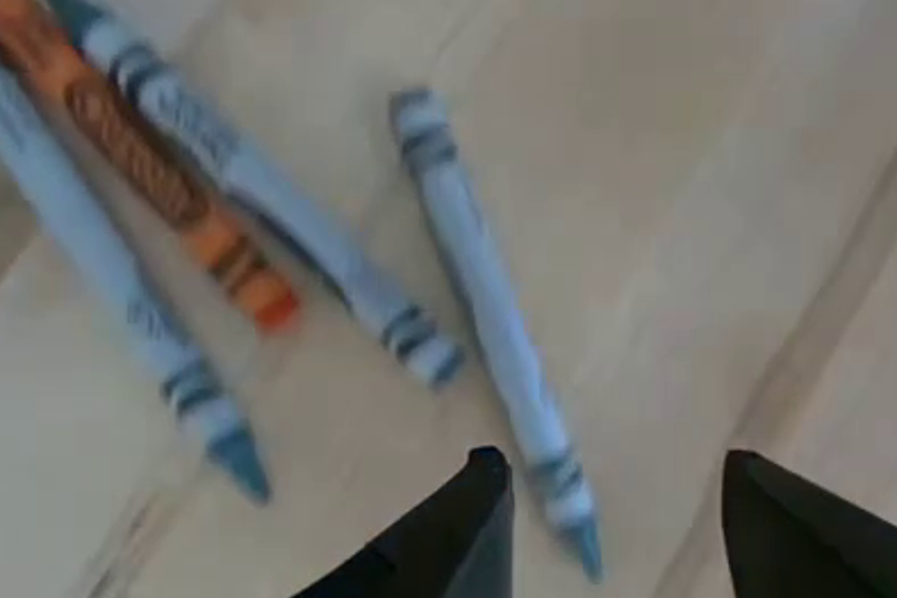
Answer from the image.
the pale grey crayon at (x=178, y=112) L-R distance from jaws (cm; count right as positive):
-7.3
gripper translation to the orange crayon at (x=17, y=23) (cm; count right and down and forward as positive):
(-9.7, -6.4, +3.1)
gripper approach offset of the pale grey crayon at (x=178, y=112) (cm):
3.0
